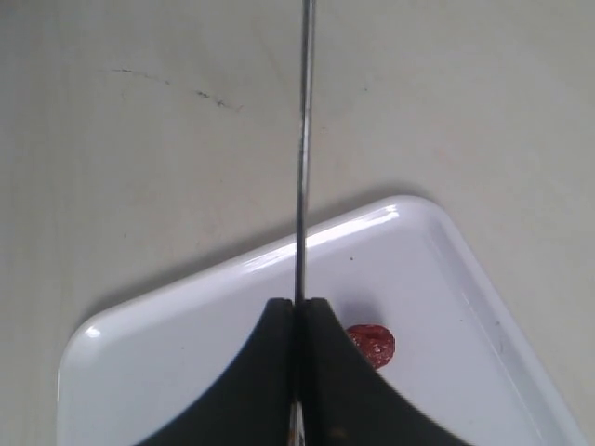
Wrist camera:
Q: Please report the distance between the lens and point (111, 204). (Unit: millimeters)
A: ~373 millimeters
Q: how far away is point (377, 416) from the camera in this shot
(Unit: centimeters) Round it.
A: ~7 centimeters
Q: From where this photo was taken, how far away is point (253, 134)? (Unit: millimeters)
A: ~371 millimeters
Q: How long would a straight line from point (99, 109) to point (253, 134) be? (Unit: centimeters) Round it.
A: ~18 centimeters
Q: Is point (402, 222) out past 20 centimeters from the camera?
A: Yep
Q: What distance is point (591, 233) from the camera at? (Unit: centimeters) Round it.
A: ~26 centimeters
